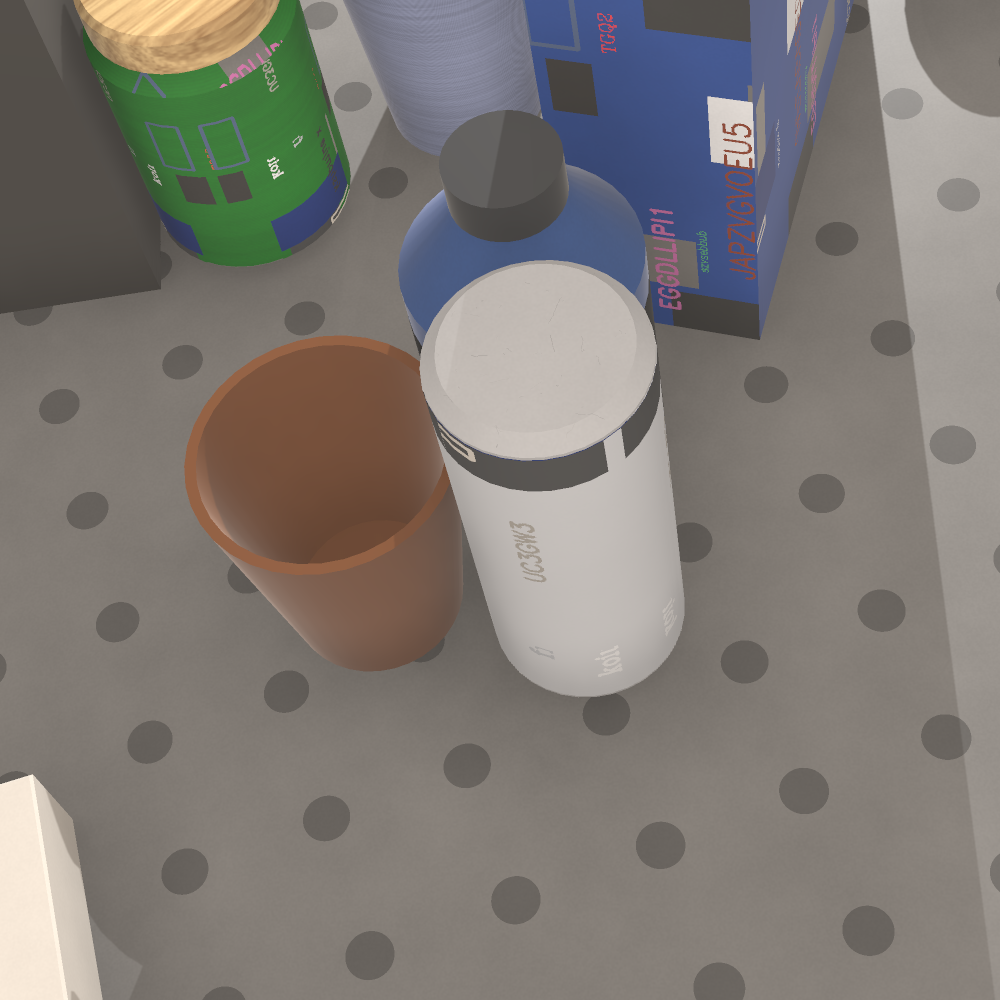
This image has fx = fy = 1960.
lens-to-spot at (350,544) distance: 0.566m
distant one of the can at (560,471), the cup at (334,492): the cup
sensor-to-spot at (688,250) distance: 0.558m
true distance the cup at (334,492) to the can at (560,471): 0.140m
